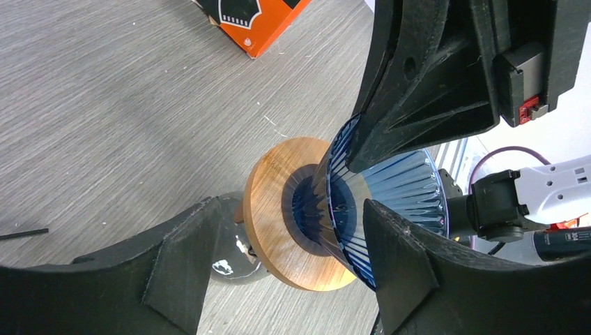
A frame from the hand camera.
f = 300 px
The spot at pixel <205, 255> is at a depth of 12.6 centimeters.
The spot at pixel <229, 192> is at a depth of 31.7 centimeters.
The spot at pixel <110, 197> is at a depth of 25.5 centimeters.
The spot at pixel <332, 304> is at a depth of 34.8 centimeters.
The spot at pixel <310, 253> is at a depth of 17.9 centimeters.
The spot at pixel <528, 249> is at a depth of 66.5 centimeters.
